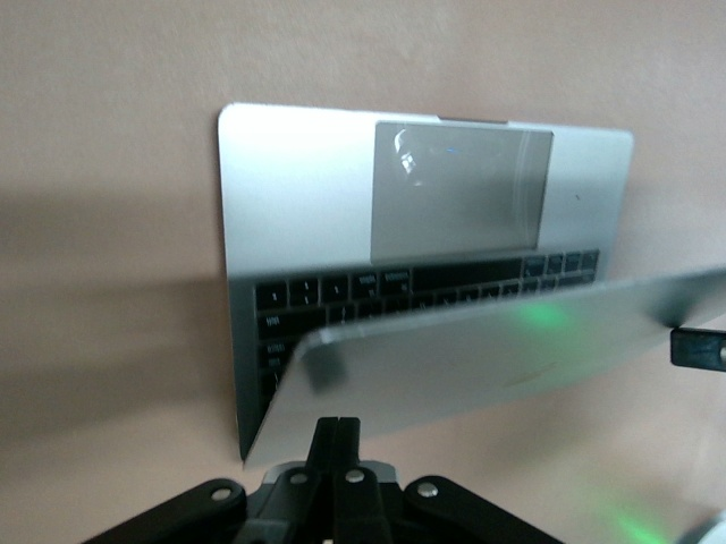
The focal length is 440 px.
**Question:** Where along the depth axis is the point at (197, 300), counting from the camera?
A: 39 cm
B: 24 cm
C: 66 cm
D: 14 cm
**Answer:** B

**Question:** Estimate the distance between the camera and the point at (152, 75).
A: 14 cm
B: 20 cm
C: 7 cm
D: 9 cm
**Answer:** B

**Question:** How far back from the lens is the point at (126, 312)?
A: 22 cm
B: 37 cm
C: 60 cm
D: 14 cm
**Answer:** A

